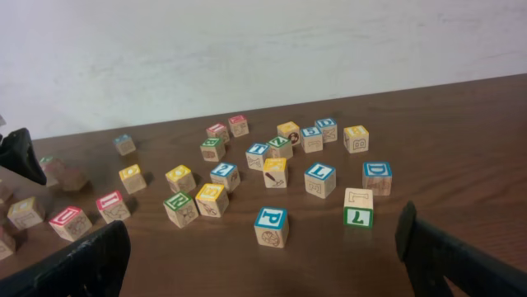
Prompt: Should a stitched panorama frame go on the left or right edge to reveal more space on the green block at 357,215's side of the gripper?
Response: right

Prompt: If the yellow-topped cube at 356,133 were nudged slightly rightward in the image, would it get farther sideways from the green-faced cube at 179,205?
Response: yes

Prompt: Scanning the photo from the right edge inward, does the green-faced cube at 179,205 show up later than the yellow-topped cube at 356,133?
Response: yes

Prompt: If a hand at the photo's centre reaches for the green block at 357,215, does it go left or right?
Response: right

